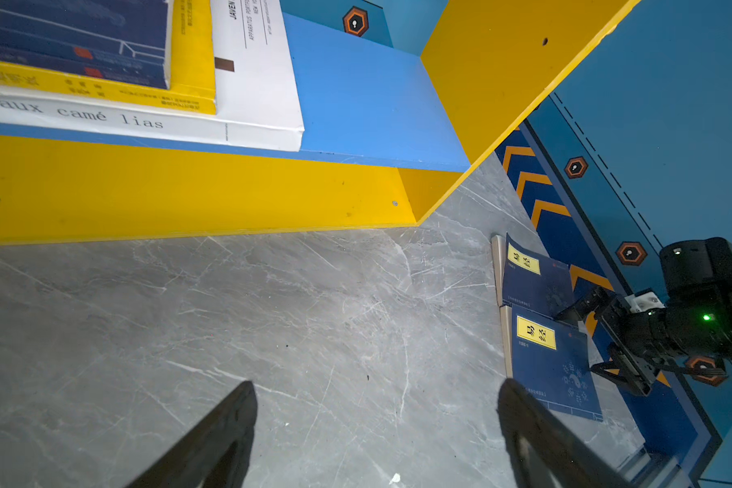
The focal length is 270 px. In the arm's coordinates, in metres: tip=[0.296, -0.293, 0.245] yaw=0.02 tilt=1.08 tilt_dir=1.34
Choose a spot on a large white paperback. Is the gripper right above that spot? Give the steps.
Large white paperback: pixel (257, 119)
Going straight down, the gripper lands at: (274, 415)
Error right in the image ≈ -0.071 m
Error up in the image ≈ 0.175 m
Image right, in the arm's axes = (cos(yaw), sin(yaw)) = (cos(0.02), sin(0.02)) = (1.000, 0.020)
Image up, in the arm's axes = (-sin(yaw), cos(yaw)) = (-0.020, 1.000)
Move = error right * image right + error up * image up = -0.071 * (1.000, 0.020) + 0.175 * (-0.020, 1.000) = (-0.074, 0.174) m
New position = tip + move = (0.296, -0.293) + (-0.074, 0.174) = (0.222, -0.119) m
Distance to move = sqrt((-0.074)^2 + 0.174^2) = 0.189 m
Lined up (within 0.02 m)? 0.189 >= 0.02, so no
